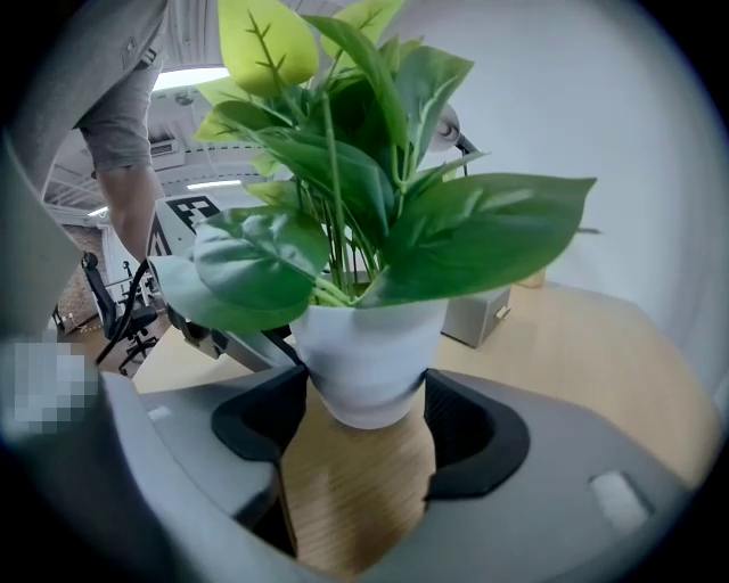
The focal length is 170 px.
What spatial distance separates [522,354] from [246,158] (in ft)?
14.04

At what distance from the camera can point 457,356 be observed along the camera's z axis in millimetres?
180

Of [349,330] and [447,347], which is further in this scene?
[447,347]

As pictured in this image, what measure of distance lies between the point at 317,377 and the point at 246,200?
4428 mm

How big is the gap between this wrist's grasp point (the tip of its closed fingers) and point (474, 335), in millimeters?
164

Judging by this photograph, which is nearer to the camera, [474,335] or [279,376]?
[279,376]

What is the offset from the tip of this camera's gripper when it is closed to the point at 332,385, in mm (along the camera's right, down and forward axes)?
(-10, -5, -27)

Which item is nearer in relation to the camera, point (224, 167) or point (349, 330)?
point (349, 330)

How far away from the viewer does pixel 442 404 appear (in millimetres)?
65

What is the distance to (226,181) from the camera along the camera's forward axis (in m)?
2.70

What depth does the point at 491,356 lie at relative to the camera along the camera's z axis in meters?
0.17

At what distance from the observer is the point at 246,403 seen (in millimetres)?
44

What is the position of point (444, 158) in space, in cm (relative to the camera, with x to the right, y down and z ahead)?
(35.1, -58.8, 62.8)

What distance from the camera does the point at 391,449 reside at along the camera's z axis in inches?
3.65

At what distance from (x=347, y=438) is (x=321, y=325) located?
10.5cm

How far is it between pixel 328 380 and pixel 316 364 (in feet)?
0.04

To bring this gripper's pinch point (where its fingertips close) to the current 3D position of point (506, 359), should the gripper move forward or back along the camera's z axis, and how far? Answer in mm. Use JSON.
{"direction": "forward", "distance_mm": 53}

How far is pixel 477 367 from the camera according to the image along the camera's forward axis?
0.521 feet

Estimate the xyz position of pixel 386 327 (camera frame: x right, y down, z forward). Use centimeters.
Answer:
(0.7, 1.4, 6.0)

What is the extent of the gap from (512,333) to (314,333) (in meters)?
0.28

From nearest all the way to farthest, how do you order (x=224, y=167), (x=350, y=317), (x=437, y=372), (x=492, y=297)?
(x=350, y=317), (x=437, y=372), (x=492, y=297), (x=224, y=167)

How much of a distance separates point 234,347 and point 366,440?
0.373 ft

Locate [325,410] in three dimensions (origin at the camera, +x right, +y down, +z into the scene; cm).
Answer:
(-3.6, 10.4, 12.8)

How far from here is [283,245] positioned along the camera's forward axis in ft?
0.19

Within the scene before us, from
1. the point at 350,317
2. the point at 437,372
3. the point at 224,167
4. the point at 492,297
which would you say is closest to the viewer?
the point at 350,317

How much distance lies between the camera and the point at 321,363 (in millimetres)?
74

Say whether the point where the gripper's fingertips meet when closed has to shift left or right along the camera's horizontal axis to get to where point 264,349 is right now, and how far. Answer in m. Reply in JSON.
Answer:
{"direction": "left", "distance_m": 0.057}
